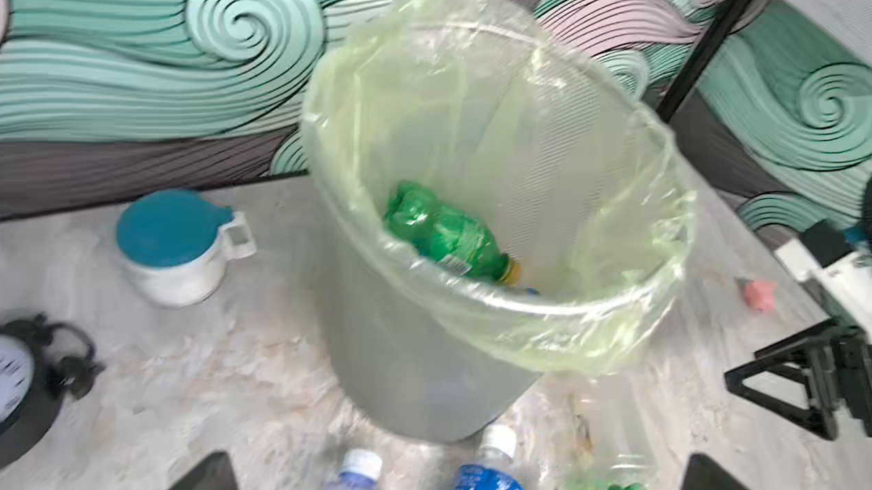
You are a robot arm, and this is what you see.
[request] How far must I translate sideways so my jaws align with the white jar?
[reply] Left: 253 millimeters
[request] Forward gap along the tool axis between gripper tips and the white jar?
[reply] 316 millimeters
